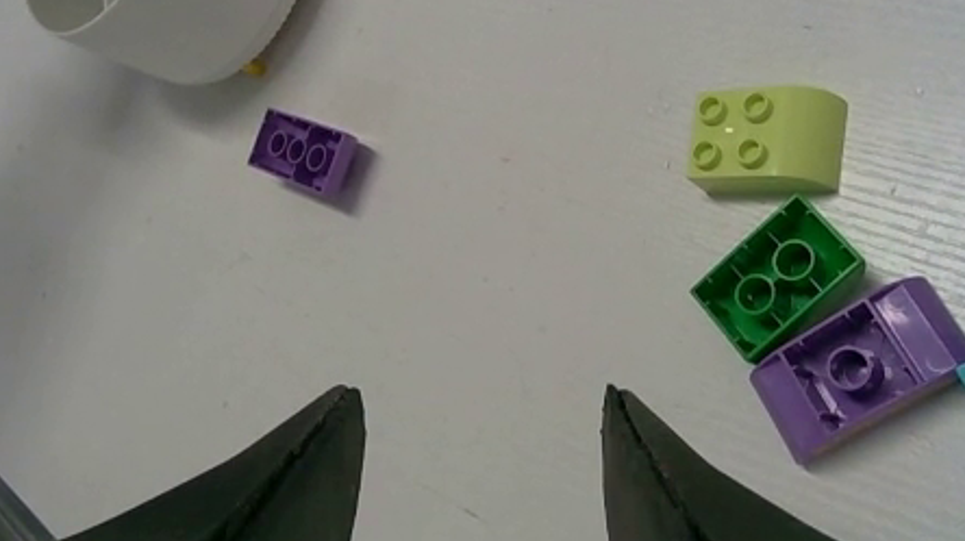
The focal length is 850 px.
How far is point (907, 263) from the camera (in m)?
0.269
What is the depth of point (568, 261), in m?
0.342
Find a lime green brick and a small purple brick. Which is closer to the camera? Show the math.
Lime green brick: at (761, 142), depth ≈ 28.3 cm
Small purple brick: at (896, 344), depth ≈ 24.5 cm
Compare the depths: 24.5 < 28.3
Answer: small purple brick
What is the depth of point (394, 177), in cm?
40.6
